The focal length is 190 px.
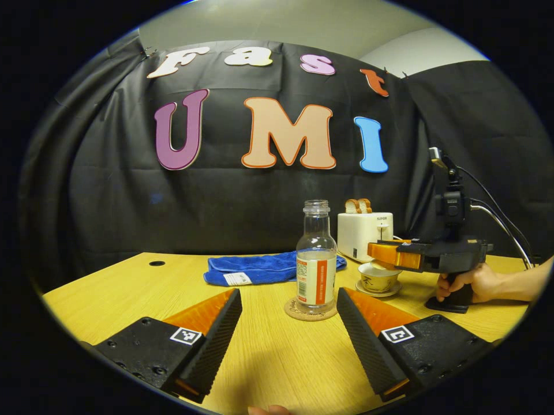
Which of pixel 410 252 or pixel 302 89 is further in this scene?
pixel 302 89

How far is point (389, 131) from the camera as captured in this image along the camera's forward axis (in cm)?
69.1

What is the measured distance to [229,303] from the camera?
0.377ft

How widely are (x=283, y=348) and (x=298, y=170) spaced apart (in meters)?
0.570

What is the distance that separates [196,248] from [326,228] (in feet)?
1.726

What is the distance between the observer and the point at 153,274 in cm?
38.6

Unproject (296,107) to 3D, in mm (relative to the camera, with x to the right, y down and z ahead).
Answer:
(67, -430, 599)

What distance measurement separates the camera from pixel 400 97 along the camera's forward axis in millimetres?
687

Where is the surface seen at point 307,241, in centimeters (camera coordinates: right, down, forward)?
(4.2, 5.4, 25.0)

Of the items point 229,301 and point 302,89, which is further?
point 302,89

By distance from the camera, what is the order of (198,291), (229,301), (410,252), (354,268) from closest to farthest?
(229,301), (410,252), (198,291), (354,268)

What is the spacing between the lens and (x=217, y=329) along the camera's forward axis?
0.266 feet

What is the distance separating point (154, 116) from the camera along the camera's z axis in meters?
0.515

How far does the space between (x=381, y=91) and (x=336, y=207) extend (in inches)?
31.08

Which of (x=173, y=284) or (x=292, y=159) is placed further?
(x=292, y=159)

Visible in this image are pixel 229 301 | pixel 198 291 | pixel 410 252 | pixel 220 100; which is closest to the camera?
pixel 229 301

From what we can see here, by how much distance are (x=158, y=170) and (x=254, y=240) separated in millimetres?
454

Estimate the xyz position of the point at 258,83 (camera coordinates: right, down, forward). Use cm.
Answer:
(-8.5, -56.2, 57.5)

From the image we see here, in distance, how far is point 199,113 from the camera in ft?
1.726

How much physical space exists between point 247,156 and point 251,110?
7.88 inches

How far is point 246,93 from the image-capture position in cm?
56.6

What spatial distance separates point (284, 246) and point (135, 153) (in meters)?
0.706

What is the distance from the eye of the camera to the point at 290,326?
214 mm
